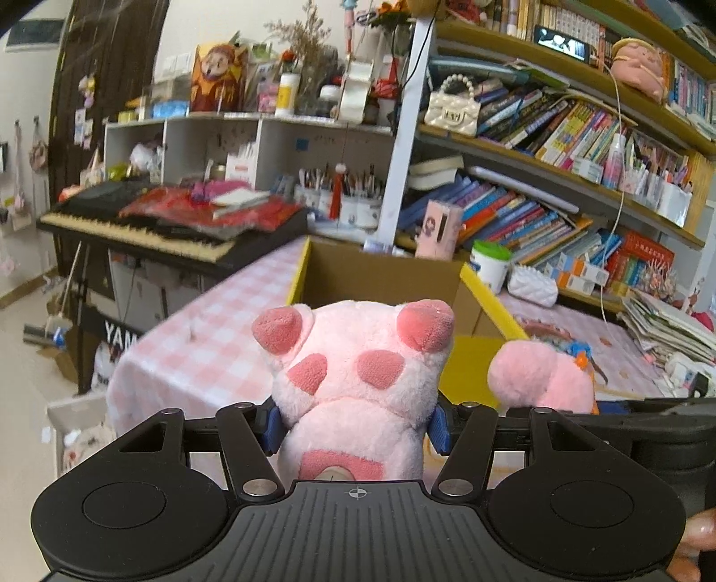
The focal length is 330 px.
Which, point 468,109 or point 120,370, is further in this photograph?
point 468,109

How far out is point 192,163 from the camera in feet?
3.50

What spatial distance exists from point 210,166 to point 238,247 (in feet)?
2.03

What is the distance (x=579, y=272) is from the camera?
0.75 metres

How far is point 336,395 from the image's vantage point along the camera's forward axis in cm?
10.9

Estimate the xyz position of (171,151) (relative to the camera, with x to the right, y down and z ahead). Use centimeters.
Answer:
(-66.1, -55.1, 94.6)

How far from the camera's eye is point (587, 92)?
1.974 feet

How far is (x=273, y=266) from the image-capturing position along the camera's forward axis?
2.113ft

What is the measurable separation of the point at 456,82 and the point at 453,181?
255 millimetres

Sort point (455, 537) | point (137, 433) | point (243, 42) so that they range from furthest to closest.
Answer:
point (243, 42)
point (137, 433)
point (455, 537)

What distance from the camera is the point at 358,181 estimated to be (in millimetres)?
982

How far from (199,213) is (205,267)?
0.17 meters

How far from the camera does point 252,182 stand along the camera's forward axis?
0.91 metres

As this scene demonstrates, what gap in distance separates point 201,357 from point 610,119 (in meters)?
1.05

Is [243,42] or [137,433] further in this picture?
[243,42]

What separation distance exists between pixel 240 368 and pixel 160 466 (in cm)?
33.1

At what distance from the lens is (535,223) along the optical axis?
781mm

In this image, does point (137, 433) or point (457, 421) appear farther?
point (457, 421)

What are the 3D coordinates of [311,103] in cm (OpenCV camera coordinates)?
(-13.9, -59.3, 82.9)

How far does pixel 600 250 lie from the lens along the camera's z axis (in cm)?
75.7

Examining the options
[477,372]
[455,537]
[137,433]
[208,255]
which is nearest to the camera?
[455,537]

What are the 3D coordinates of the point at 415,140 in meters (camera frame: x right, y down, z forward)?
(0.136, -0.415, 0.742)

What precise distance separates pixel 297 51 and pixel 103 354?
1297 millimetres
